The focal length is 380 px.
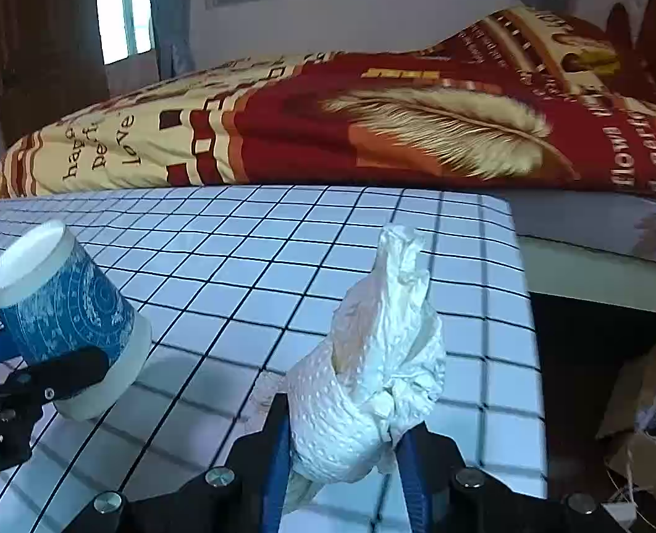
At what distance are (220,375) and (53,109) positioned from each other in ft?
8.76

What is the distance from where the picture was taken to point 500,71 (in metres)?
0.74

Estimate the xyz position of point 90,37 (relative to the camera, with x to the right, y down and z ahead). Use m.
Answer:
(-1.685, -1.689, 1.942)

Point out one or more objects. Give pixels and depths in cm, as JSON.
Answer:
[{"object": "crumpled white tissue", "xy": [375, 376], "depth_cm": 9.0}]

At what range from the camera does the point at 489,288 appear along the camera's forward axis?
0.28 metres

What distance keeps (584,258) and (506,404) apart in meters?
0.40

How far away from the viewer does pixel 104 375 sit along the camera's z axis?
0.503 ft

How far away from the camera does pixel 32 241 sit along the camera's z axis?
0.471 feet

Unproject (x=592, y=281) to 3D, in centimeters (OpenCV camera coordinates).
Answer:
(41.0, 1.2, 48.7)

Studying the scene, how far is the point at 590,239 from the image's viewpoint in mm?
446

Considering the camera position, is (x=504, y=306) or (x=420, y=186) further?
(x=420, y=186)

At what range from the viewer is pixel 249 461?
7.8cm

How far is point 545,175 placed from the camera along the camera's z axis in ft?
1.33

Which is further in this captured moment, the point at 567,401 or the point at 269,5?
the point at 269,5

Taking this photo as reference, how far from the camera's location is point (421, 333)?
9.3 cm

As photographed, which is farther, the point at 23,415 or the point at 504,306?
the point at 504,306

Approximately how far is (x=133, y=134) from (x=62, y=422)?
0.50 m

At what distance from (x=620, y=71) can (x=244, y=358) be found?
4.274 ft
